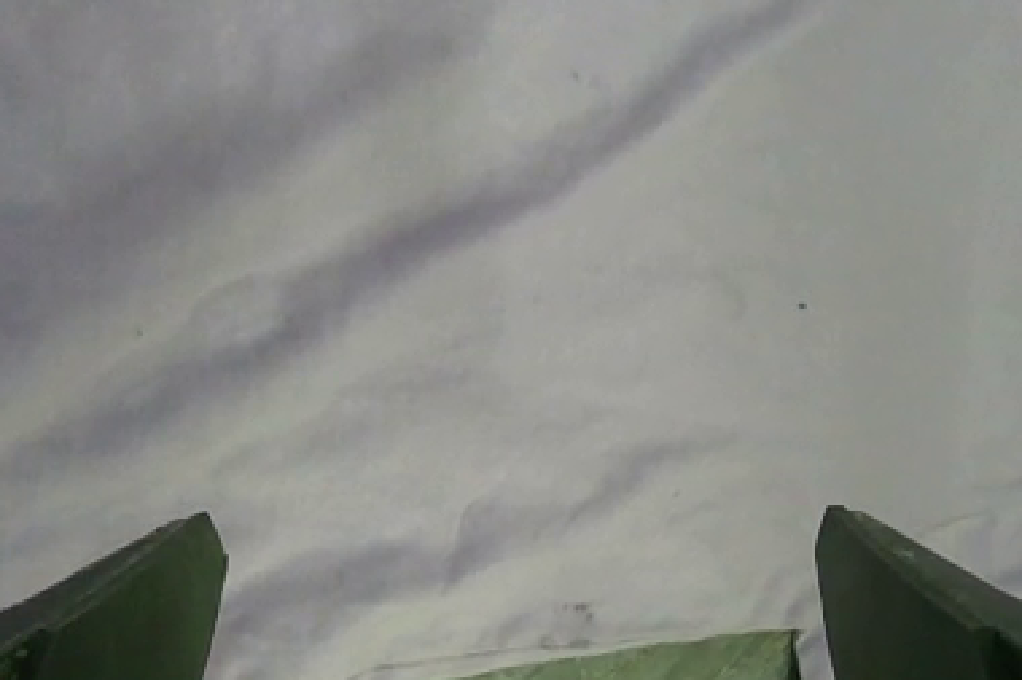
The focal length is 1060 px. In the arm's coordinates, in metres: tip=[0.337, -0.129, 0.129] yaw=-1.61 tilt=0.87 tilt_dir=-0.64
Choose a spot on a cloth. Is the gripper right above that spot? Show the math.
Cloth: at (506, 181)
Where the gripper would land: (234, 401)
Error right in the image ≈ 0.075 m
Error up in the image ≈ 0.050 m
Image right, in the arm's axes = (cos(yaw), sin(yaw)) = (cos(-1.61), sin(-1.61)) = (-0.039, -0.999)
Image up, in the arm's axes = (-sin(yaw), cos(yaw)) = (0.999, -0.039)
Move = error right · image right + error up · image up = 0.075 · (-0.039, -0.999) + 0.050 · (0.999, -0.039) = (0.047, -0.077) m
Goal = tip + move = (0.337, -0.129) + (0.047, -0.077) = (0.384, -0.206) m
Distance to move = √(0.047² + (-0.077)²) = 0.090 m
Lined up (within 0.02 m)? 0.090 ≥ 0.02, so no
